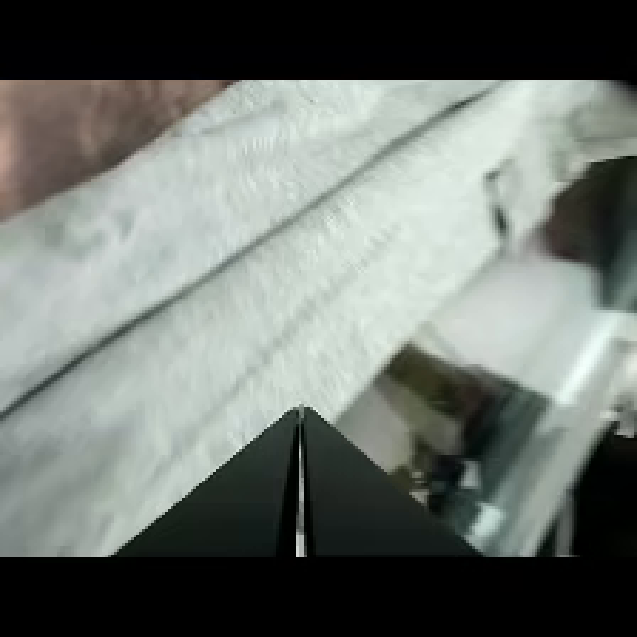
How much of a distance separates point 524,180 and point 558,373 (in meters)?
0.29

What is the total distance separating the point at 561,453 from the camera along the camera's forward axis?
684 mm

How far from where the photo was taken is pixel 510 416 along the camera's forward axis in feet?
1.92

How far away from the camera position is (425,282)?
372 mm

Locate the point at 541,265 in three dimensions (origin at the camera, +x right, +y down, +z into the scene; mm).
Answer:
(195, -51, 545)

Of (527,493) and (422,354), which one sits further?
(527,493)

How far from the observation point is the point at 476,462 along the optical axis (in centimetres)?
55.0

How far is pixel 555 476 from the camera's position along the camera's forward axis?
672mm

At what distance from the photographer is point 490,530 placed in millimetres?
617

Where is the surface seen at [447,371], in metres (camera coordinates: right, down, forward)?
(0.101, 0.028, 0.458)

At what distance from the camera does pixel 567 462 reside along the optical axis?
682mm

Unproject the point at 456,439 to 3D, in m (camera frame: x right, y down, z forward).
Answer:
(0.118, 0.082, 0.507)

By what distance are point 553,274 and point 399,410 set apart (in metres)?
0.23

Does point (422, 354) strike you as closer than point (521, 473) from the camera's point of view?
Yes

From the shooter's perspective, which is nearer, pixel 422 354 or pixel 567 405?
pixel 422 354

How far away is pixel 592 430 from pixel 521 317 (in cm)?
24.7

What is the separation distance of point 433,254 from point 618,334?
52.9 cm

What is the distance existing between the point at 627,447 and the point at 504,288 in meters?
0.31

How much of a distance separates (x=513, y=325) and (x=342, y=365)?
0.25m

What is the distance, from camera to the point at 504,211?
422 mm

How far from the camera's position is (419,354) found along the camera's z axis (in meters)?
0.42
